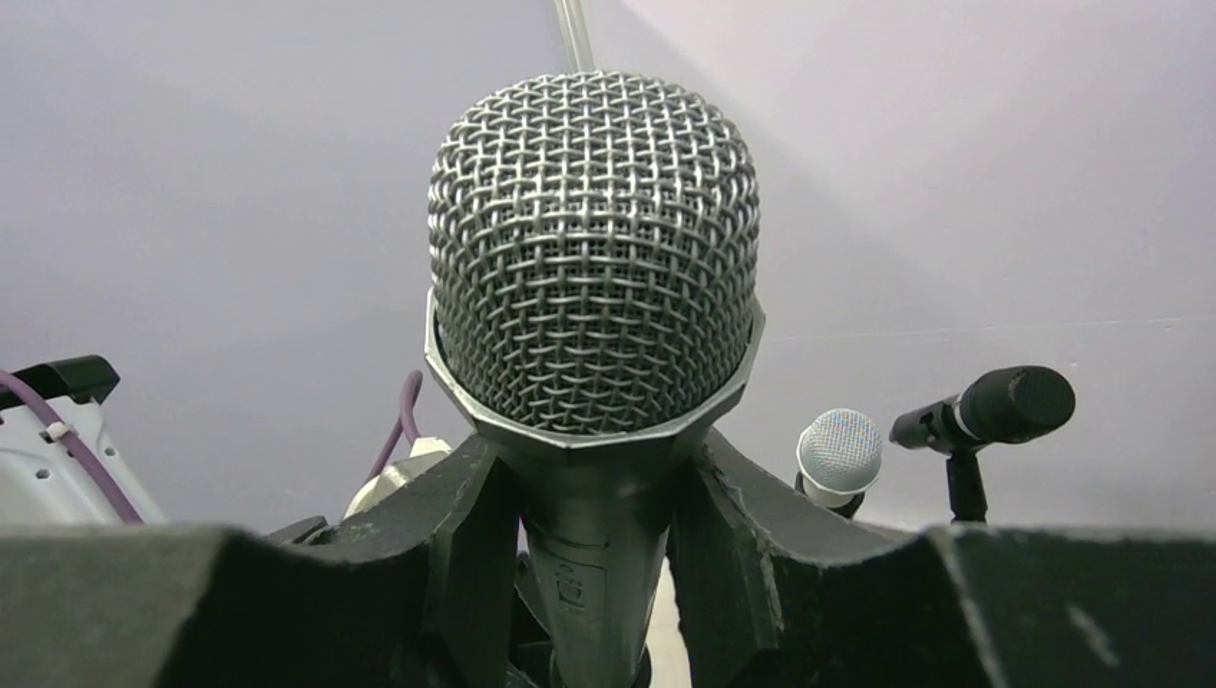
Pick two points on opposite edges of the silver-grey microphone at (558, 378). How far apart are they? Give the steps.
Physical size: about 4.4 cm
Endpoints: (436, 376), (744, 382)
Size in pixels = sqrt((744 - 436)^2 + (382 - 376)^2) = 308 px
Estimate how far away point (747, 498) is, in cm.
8.9
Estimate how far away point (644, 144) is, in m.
0.073
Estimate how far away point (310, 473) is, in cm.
76.2
